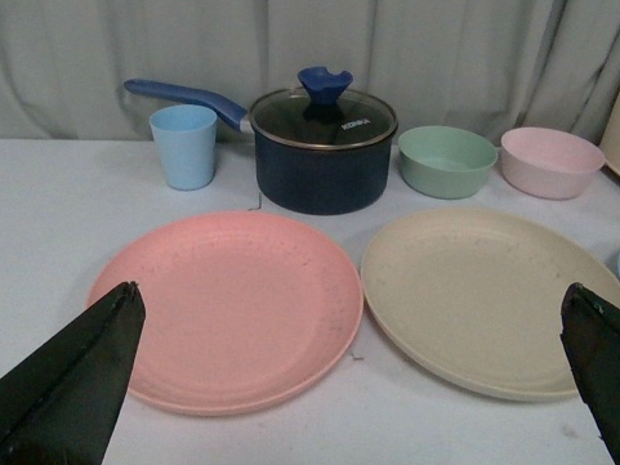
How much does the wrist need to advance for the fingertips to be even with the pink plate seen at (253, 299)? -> 0.263m
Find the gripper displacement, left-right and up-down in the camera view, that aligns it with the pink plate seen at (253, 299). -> left by 0.045m, then down by 0.250m
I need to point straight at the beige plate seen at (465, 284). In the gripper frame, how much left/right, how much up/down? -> right by 0.149m, then down by 0.251m
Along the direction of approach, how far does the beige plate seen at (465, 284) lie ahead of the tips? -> 0.283m
